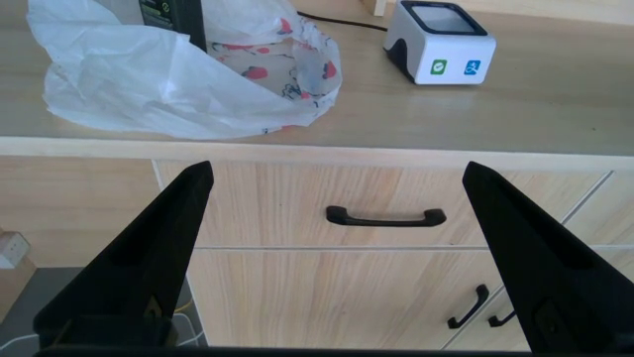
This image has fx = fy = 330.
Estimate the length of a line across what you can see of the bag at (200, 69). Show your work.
Real span ≈ 24.2 cm
Endpoints: (49, 69), (340, 69)
Span in pixels = 340 - 49 = 291 px
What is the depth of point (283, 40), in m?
0.406
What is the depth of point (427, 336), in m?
0.581
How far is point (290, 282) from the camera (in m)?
0.416
